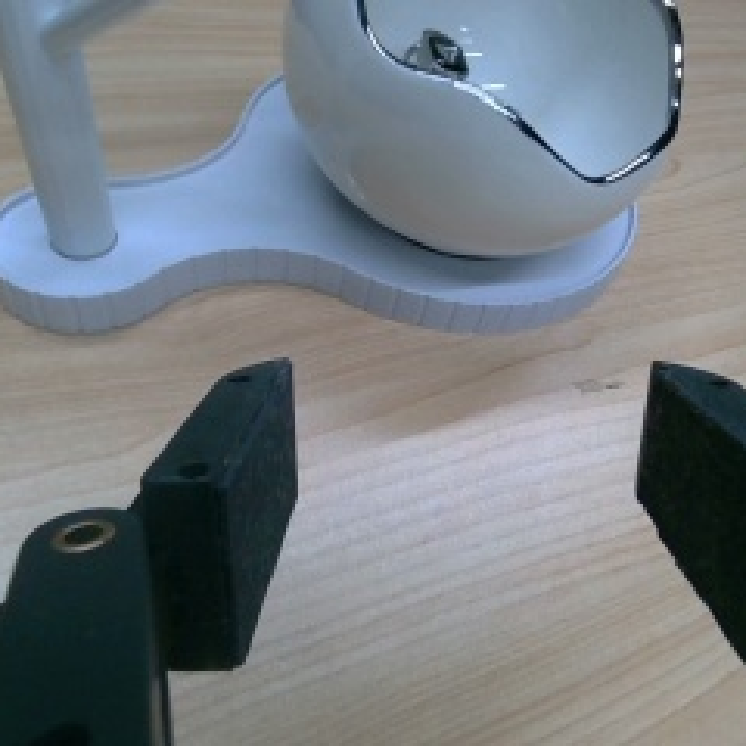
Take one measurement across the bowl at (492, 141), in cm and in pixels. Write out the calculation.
Real size ≈ 12.0 cm
Edge pixels: (303, 128), (676, 128)
Size in the image = 676 − 303 = 373 px
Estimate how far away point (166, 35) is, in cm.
32.0
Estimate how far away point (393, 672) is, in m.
0.167
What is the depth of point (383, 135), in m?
0.185
